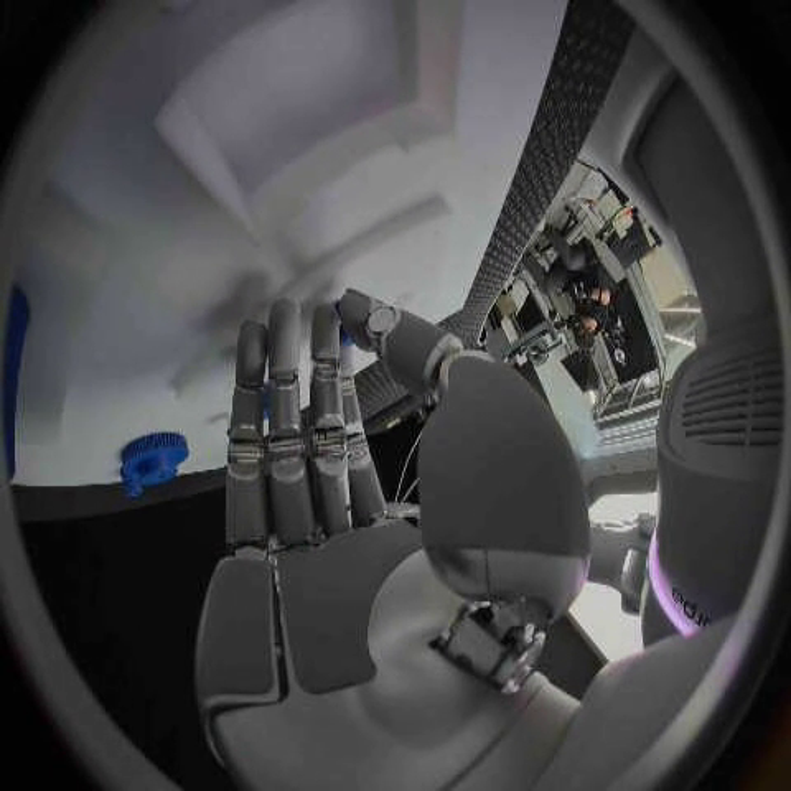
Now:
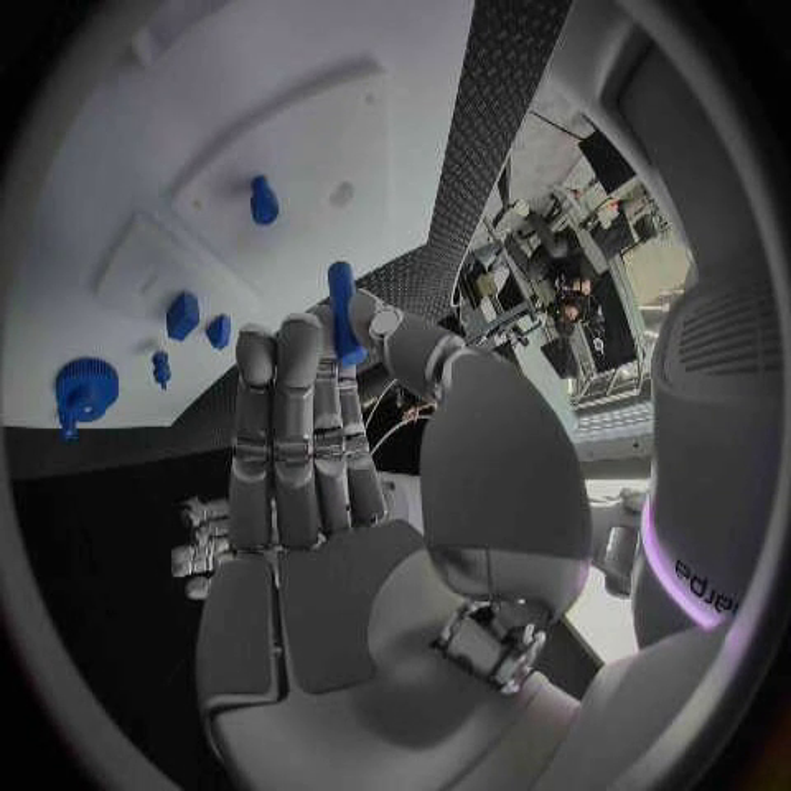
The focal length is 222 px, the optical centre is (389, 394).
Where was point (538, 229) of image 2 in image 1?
[554, 243]
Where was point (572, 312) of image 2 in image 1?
[591, 324]
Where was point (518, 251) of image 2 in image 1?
[535, 265]
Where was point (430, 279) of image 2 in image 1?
[462, 327]
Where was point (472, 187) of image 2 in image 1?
[505, 257]
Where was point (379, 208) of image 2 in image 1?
[429, 293]
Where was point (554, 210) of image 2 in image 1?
[569, 222]
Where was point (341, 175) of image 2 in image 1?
[405, 280]
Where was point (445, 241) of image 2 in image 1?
[478, 299]
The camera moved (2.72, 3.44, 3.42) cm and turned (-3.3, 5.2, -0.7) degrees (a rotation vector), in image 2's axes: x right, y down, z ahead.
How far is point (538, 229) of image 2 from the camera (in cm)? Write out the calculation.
Match in image 1: (554, 243)
Lens distortion: too large to triangulate
Depth ≈ 169.1 cm
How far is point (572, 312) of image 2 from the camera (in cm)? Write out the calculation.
Match in image 1: (591, 324)
Lens distortion: too large to triangulate
Depth ≈ 193.9 cm
